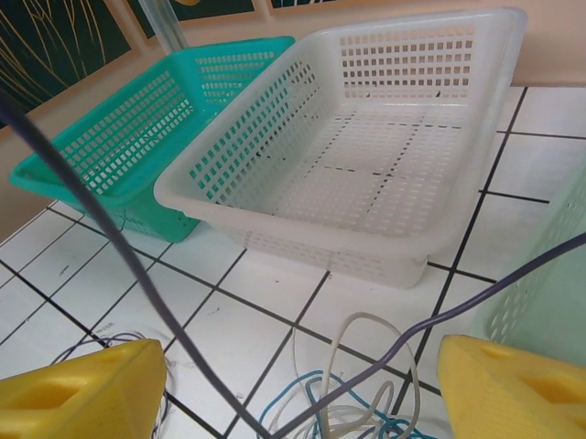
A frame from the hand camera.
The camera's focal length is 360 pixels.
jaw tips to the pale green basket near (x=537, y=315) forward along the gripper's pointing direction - 5.2 in
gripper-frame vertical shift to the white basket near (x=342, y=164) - Down: 2.3 in
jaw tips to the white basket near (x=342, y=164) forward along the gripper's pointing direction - 13.9 in
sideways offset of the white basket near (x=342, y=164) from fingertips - Right: 2.2 in
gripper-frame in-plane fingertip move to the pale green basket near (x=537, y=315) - Right: 6.8 in and down: 3.9 in
